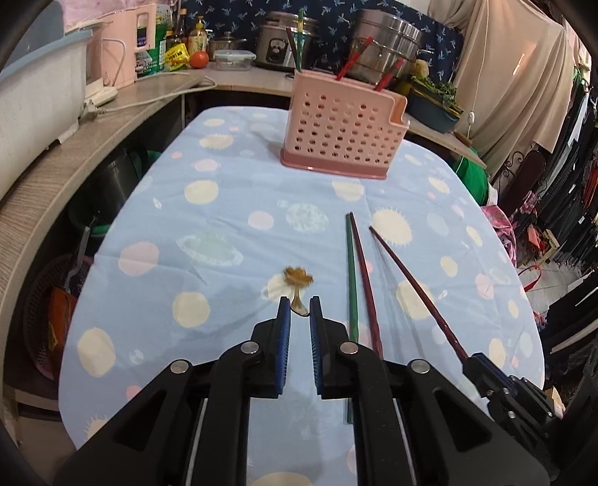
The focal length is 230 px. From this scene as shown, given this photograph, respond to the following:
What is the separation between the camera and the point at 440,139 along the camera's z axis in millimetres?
632

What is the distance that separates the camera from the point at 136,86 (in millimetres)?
370

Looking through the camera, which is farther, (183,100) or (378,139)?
(183,100)

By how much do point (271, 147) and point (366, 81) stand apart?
2.011 feet

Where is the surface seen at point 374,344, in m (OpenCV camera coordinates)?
(0.070, 0.093, 0.191)

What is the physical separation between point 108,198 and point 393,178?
1.979 ft

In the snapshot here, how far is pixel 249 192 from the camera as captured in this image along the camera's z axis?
286 millimetres

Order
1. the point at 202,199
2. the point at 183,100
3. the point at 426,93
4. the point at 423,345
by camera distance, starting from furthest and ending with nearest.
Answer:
the point at 426,93
the point at 183,100
the point at 202,199
the point at 423,345

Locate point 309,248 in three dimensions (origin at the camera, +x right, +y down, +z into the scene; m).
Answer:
(0.011, 0.006, 0.248)

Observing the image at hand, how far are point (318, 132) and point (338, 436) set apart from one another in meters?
0.35

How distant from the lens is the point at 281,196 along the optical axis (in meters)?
0.29

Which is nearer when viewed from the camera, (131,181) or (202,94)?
(131,181)

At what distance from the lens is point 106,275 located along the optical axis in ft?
0.57

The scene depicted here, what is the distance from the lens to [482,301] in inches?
9.68

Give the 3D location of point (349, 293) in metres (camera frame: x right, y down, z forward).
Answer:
(0.050, 0.050, 0.222)

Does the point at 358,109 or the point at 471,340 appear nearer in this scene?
the point at 471,340

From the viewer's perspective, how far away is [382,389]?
0.180ft

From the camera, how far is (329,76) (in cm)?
28.0

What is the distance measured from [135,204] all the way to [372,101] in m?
0.34

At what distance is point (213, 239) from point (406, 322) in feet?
0.72

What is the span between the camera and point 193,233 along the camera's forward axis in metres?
0.23

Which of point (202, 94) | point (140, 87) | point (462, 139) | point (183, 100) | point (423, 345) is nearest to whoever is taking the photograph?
point (423, 345)

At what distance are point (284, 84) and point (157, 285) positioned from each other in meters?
0.65
